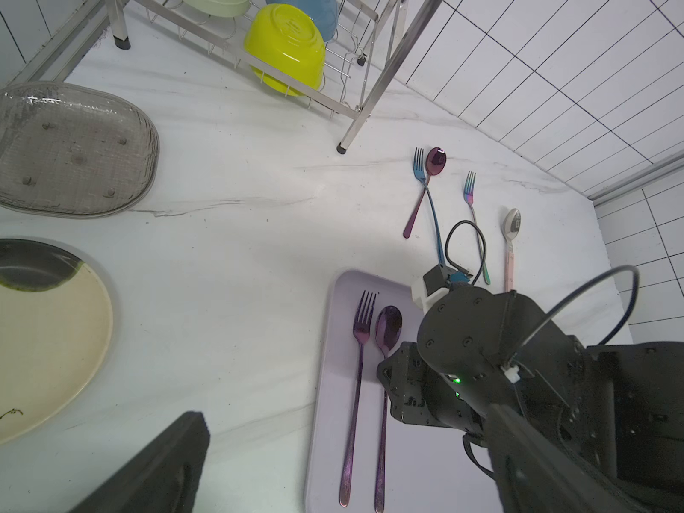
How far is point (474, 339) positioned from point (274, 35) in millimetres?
383

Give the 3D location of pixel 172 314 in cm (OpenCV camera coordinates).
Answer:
(-17.0, 5.5, 28.0)

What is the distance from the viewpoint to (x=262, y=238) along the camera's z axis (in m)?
0.351

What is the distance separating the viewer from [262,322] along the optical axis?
319mm

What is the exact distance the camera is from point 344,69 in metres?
0.532

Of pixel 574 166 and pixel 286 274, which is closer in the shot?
pixel 286 274

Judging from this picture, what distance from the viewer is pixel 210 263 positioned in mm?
313

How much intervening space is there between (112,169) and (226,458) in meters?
0.297

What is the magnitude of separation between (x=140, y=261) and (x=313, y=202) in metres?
0.218

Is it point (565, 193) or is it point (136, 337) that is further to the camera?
point (565, 193)

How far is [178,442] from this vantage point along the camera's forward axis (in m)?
0.083

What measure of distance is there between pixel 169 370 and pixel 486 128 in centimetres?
75.6

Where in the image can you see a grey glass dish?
[56,146]

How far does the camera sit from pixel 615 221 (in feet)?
2.572

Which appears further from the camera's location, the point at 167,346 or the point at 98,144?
the point at 98,144

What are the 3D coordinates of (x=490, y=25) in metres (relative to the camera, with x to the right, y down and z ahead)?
(0.261, -0.384, 0.519)

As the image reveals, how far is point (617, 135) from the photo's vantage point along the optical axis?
2.203ft

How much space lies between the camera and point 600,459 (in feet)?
0.524
